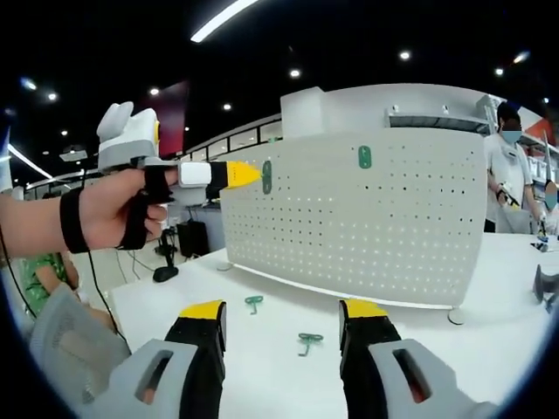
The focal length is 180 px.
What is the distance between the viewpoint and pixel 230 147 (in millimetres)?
4569

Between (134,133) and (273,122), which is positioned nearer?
(134,133)

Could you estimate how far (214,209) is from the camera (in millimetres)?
2418

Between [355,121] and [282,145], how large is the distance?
257.9 cm

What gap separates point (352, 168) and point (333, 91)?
296.1 centimetres

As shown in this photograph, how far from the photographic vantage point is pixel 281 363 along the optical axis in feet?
0.739

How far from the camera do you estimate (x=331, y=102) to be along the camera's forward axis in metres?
2.514

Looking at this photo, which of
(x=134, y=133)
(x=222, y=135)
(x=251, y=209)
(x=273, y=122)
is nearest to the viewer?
(x=134, y=133)

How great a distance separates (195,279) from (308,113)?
2765 millimetres

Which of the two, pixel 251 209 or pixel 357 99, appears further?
pixel 357 99

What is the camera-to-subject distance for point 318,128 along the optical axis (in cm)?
248.9

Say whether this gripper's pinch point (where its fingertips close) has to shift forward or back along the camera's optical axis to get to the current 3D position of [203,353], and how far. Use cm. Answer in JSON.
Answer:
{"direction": "back", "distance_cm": 7.4}

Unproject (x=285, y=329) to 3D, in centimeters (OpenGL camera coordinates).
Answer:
(0.6, -22.0, -31.0)

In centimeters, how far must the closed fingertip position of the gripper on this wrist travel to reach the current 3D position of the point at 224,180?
12.5

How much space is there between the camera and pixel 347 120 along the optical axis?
8.016 ft

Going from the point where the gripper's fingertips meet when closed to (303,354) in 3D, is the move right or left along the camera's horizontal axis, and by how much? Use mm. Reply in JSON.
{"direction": "right", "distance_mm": 24}

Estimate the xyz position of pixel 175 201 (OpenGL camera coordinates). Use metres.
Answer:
(-0.107, 0.015, -0.162)

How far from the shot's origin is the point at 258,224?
0.508m

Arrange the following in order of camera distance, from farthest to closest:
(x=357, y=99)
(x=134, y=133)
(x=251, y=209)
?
(x=357, y=99), (x=251, y=209), (x=134, y=133)

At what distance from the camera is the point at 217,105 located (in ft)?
10.972

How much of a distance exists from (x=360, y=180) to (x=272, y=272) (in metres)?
0.344

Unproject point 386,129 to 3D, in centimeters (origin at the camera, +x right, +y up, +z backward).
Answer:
(19.8, 16.4, -28.2)

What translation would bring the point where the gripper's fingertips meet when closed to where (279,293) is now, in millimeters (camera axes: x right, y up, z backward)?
(-19, -141, -310)

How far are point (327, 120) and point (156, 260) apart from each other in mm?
3533

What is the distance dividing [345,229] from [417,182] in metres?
0.178

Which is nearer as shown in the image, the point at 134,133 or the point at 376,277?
the point at 134,133

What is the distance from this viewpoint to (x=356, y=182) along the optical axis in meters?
0.340
